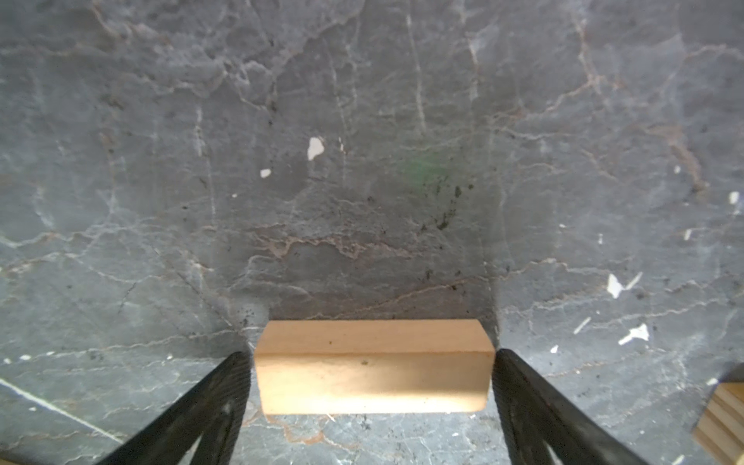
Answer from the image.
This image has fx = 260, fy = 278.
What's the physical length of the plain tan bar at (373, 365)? 7.4 centimeters
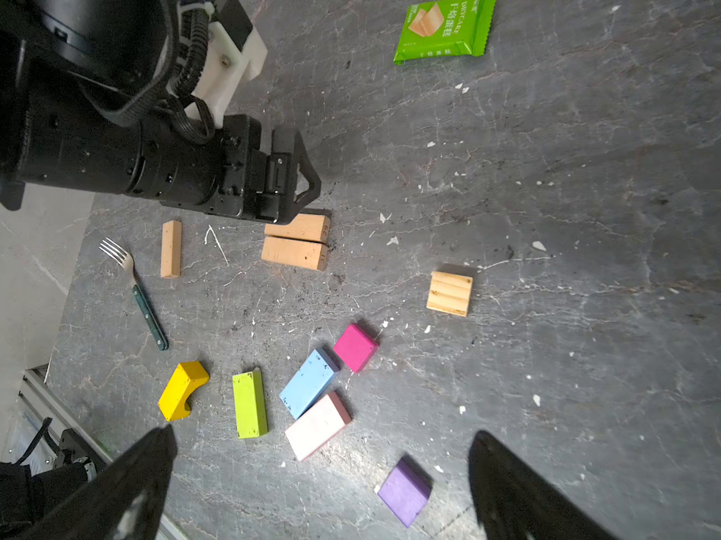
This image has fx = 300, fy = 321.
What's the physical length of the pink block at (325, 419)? 6.3 centimeters
